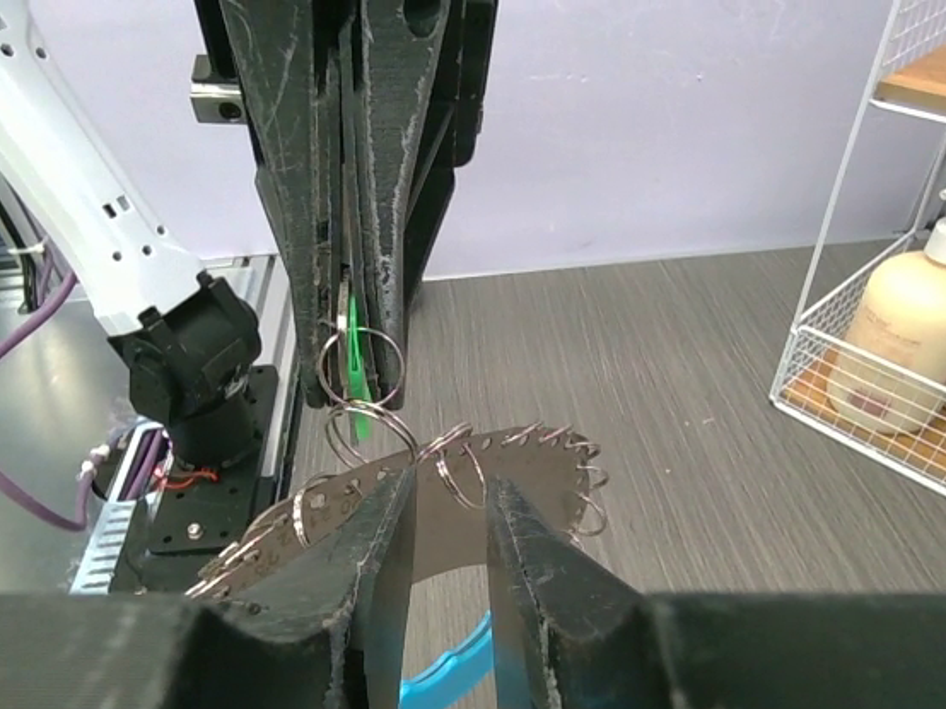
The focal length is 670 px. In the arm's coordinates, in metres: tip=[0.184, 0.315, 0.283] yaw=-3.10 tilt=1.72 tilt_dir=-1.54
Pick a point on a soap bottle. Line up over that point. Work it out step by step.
Soap bottle: pixel (929, 303)
Spot straight below the gripper: below the image
Offset right in the image ≈ 0.299 m
Offset up in the image ≈ 0.267 m
Image right, in the arm's axes = (cos(yaw), sin(yaw)) = (cos(-3.10), sin(-3.10)) = (-0.999, -0.042)
Image up, in the arm's axes = (-sin(yaw), cos(yaw)) = (0.042, -0.999)
Move = offset right × image right + offset up × image up = 0.299 × (-0.999, -0.042) + 0.267 × (0.042, -0.999) = (-0.287, -0.279) m
Goal = tip + move = (0.184, 0.315) + (-0.287, -0.279) = (-0.103, 0.036) m
Length of the move = √((-0.287)² + (-0.279)²) = 0.400 m
Lined up before the move (within 0.02 m)? 0.400 ≥ 0.02, so no
